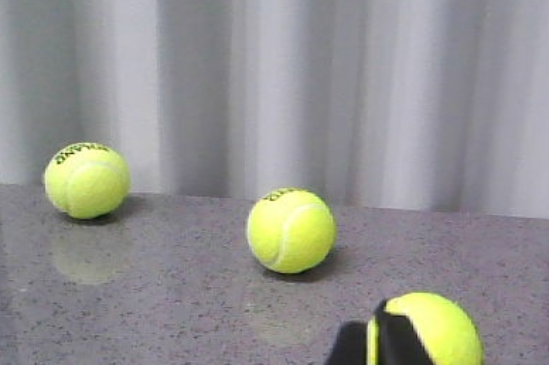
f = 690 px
true width of the tennis ball located at (290, 231): 6.7 centimeters.
distance camera to the tennis ball located at (290, 231): 51.4 centimeters.
